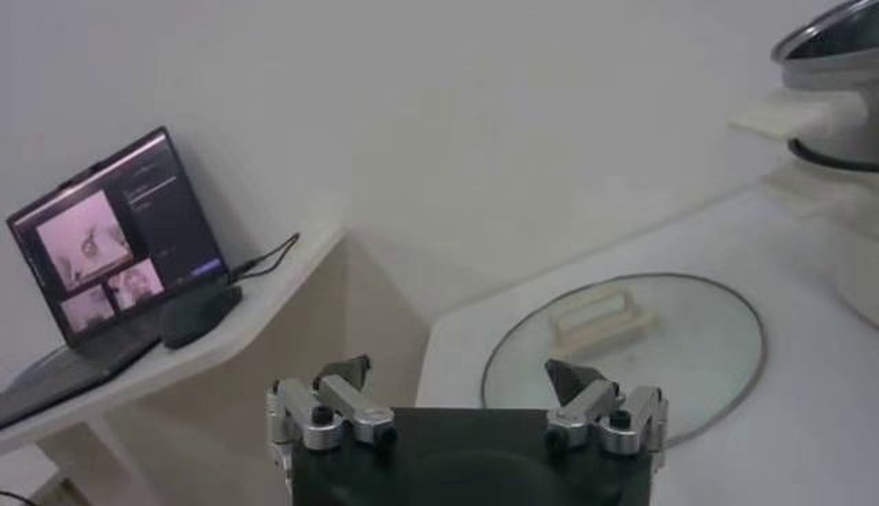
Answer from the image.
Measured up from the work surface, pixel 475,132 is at 23 cm.
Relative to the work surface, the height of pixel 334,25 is 44 cm.
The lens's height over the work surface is 30 cm.
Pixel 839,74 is 21 cm above the work surface.
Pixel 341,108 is 35 cm above the work surface.
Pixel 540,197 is 11 cm above the work surface.
